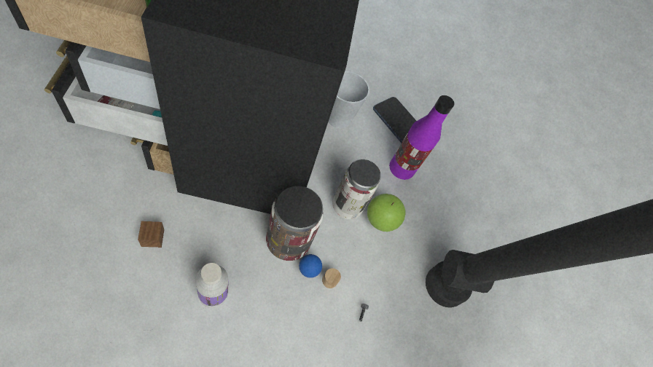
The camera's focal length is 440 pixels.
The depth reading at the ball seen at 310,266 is 78.6 centimeters.
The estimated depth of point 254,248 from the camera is 82.5 centimeters.
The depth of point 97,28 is 55.0 centimeters.
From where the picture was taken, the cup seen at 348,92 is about 98.6 centimeters away.
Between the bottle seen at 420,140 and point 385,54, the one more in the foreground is the bottle seen at 420,140.
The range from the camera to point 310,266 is 78.6 centimeters.
